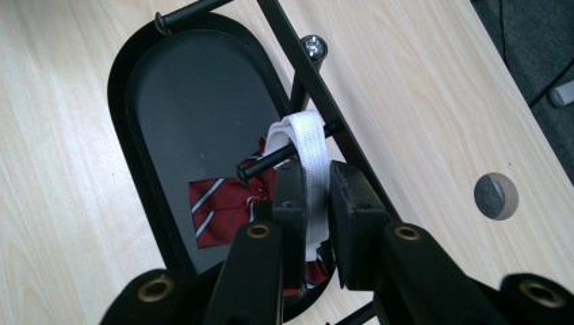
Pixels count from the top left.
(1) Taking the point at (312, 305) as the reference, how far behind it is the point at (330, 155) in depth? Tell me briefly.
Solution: The depth of the point at (330, 155) exceeds that of the point at (312, 305) by 4.1 cm.
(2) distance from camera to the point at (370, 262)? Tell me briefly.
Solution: From the lens, the point at (370, 262) is about 7.5 cm away.
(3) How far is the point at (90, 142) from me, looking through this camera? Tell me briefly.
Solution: The depth of the point at (90, 142) is 28.6 cm.
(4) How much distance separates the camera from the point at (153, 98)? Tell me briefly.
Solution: The estimated depth of the point at (153, 98) from the camera is 29.4 cm.
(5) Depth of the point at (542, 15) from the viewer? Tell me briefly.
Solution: The depth of the point at (542, 15) is 116.2 cm.
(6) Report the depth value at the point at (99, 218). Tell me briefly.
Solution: The depth of the point at (99, 218) is 27.7 cm.
